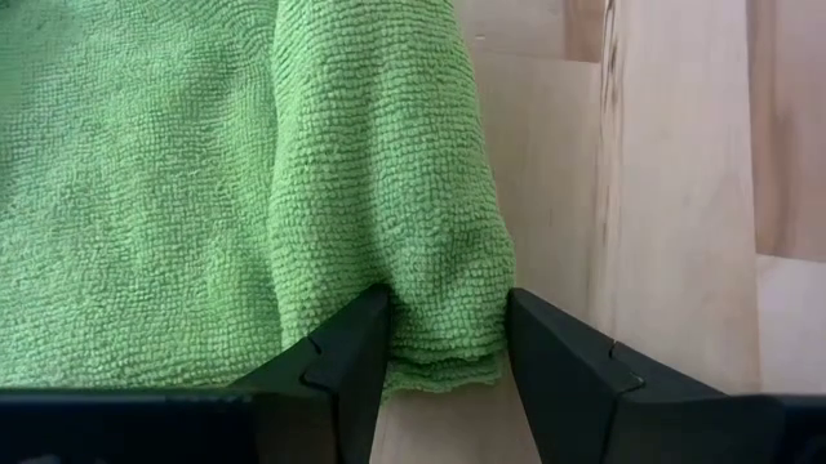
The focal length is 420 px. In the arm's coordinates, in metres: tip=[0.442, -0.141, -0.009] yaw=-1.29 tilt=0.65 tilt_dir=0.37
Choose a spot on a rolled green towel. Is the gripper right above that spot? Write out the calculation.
Rolled green towel: pixel (389, 193)
Spot straight below the gripper: (455, 308)
Offset right in the image ≈ -0.014 m
Offset up in the image ≈ 0.023 m
Image right, in the arm's axes = (cos(yaw), sin(yaw)) = (cos(-1.29), sin(-1.29)) = (0.277, -0.961)
Image up, in the arm's axes = (-sin(yaw), cos(yaw)) = (0.961, 0.277)
Move = offset right × image right + offset up × image up = -0.014 × (0.277, -0.961) + 0.023 × (0.961, 0.277) = (0.018, 0.020) m
New position = tip + move = (0.442, -0.141) + (0.018, 0.020) = (0.460, -0.121) m
Length of the move = √(0.018² + 0.020²) = 0.027 m
Lined up (within 0.02 m)? 0.027 ≥ 0.02, so no
